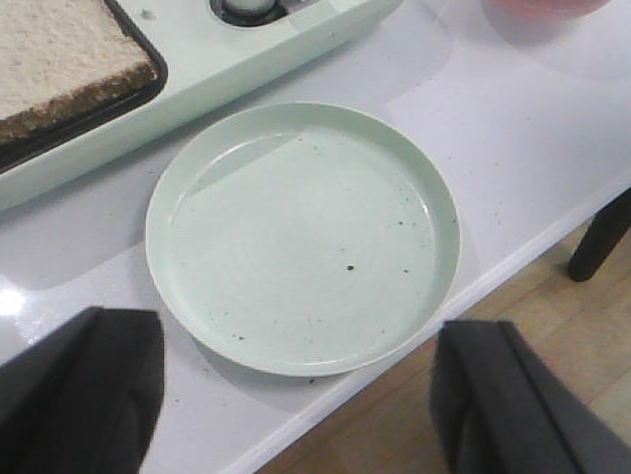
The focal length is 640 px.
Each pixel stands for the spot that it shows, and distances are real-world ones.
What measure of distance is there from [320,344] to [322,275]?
4.2cm

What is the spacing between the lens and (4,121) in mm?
339

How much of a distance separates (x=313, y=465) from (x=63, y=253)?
79.5cm

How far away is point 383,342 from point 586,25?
12.40 inches

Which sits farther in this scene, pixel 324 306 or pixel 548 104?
pixel 548 104

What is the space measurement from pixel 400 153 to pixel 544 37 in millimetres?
174

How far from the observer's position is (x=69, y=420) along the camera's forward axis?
0.278ft

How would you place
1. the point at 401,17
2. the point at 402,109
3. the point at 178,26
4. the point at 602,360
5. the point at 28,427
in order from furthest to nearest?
the point at 602,360, the point at 401,17, the point at 402,109, the point at 178,26, the point at 28,427

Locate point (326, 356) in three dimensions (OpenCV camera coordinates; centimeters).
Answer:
(0.6, 6.5, 35.7)

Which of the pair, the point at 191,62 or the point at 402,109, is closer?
the point at 191,62

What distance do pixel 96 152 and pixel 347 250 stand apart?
15.8 cm

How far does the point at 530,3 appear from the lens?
0.45m

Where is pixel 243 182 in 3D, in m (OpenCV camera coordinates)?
(-0.046, -0.035, 0.410)

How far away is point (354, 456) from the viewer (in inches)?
42.83

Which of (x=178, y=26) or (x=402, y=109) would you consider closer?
(x=178, y=26)

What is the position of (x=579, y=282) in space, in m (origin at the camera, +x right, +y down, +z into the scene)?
(0.504, 0.086, 1.254)

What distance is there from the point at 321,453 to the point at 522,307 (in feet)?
1.51

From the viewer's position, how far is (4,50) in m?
0.36

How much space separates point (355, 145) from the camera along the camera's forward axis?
1.404 feet

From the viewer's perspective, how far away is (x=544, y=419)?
87 millimetres

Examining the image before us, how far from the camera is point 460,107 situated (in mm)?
456

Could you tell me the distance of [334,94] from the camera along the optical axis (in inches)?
17.97

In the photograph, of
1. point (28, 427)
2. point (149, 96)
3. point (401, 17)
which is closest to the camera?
point (28, 427)
